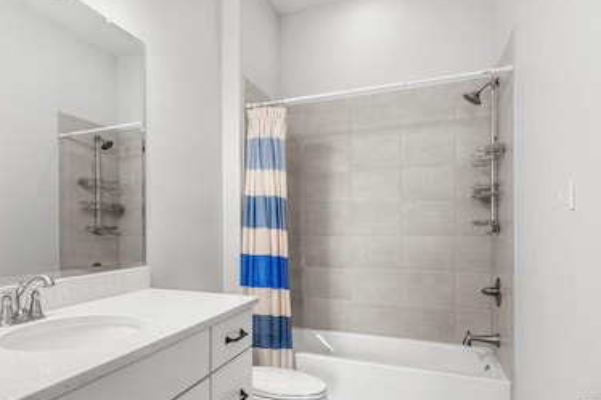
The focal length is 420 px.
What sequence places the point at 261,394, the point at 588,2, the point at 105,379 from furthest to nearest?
the point at 261,394
the point at 588,2
the point at 105,379

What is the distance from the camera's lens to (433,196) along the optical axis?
3.10m

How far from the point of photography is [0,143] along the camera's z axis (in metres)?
1.14

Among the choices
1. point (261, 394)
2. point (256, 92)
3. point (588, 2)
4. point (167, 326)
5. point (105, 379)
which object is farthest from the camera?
point (256, 92)

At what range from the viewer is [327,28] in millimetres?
3377

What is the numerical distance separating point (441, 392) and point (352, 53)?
2.36m

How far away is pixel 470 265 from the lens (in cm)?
300

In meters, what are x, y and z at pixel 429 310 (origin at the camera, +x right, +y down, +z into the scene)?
(0.85, 0.78, 3.05)

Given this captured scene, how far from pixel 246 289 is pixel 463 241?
150cm

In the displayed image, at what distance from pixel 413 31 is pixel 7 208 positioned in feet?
9.53

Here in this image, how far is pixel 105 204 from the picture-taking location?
1.55 metres

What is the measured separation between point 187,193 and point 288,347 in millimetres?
1132

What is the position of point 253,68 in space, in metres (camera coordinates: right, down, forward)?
(-0.35, -0.88, 2.87)

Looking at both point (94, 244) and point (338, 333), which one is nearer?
point (94, 244)

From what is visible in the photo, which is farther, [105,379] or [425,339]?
[425,339]

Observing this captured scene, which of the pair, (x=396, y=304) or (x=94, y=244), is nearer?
(x=94, y=244)

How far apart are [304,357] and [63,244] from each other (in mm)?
1718

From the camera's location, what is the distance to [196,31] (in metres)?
2.31

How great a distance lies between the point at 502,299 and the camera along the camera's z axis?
263 centimetres

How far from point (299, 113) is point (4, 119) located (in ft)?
8.08

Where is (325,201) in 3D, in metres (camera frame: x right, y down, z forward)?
(0.16, 0.03, 3.30)

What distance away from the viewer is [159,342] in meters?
0.94

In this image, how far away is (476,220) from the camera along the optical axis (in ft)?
9.78
